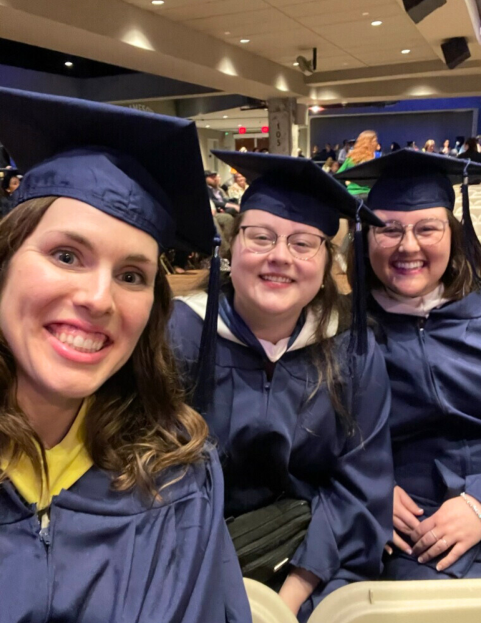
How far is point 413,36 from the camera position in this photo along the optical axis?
25.1 ft

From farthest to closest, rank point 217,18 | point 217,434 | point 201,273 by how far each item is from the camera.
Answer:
point 217,18 > point 201,273 > point 217,434

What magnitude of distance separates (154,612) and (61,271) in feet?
1.92

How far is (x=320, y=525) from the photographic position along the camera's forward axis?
1.49m

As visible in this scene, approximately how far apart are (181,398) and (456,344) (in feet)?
2.98

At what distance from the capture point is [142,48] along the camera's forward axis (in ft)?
21.2

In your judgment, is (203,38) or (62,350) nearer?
(62,350)

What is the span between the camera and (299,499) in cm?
156

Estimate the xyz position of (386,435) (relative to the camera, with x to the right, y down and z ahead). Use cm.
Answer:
(41, 35, 158)

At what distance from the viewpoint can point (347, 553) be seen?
150 cm

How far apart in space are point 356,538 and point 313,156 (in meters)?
16.3

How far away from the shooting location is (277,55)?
8.86 metres

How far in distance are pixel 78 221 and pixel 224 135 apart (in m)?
23.0

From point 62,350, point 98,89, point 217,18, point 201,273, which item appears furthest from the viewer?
point 98,89

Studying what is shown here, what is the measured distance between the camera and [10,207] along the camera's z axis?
1000 mm

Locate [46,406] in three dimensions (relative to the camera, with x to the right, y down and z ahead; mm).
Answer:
(-347, 171, 1006)

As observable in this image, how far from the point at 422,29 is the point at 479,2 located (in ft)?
2.16

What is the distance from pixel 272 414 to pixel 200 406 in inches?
7.9

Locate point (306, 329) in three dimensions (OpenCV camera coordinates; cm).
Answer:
(18, 5, 152)

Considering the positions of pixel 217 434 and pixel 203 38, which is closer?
pixel 217 434

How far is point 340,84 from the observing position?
36.7 feet

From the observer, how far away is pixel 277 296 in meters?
1.41
